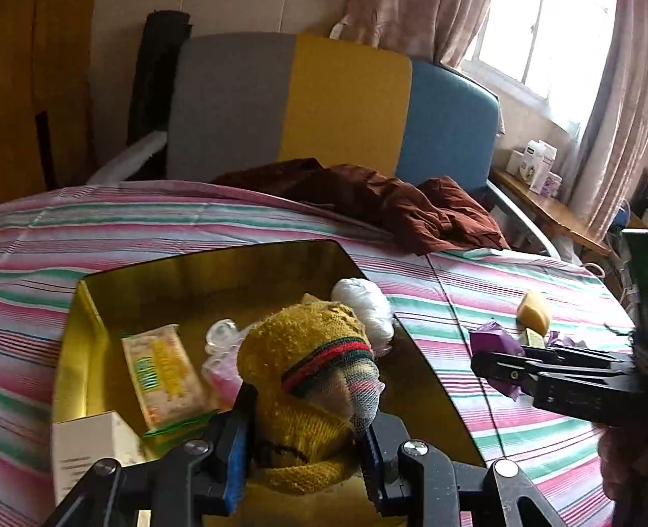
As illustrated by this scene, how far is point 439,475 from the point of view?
0.06 m

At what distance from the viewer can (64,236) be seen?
1.149 ft

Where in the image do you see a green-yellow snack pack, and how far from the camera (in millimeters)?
[160, 373], 204 millimeters

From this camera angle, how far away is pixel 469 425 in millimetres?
238

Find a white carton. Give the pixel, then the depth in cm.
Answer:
(93, 453), 11.5 cm

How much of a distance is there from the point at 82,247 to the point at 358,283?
1.229 feet

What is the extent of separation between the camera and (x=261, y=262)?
0.32 m

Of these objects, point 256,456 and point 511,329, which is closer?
point 256,456

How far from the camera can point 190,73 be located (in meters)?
0.79

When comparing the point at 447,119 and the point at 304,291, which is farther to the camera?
the point at 447,119

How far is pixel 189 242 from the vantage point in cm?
38.0

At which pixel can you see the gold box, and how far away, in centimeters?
[89,318], 23.3 centimeters

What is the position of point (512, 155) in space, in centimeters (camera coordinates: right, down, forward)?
(92.1, -55.7, 125.5)

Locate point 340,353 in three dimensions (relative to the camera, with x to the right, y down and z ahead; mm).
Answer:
(5, 26, 88)

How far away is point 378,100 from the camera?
0.88m

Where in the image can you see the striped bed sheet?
(2, 267)

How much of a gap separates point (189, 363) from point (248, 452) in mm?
168

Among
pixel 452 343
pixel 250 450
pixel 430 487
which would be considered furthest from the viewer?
pixel 452 343

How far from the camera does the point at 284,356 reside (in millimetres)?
90

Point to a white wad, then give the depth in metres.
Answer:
(365, 307), 0.246 metres

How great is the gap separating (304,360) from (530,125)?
5.596ft

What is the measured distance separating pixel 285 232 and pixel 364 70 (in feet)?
2.41
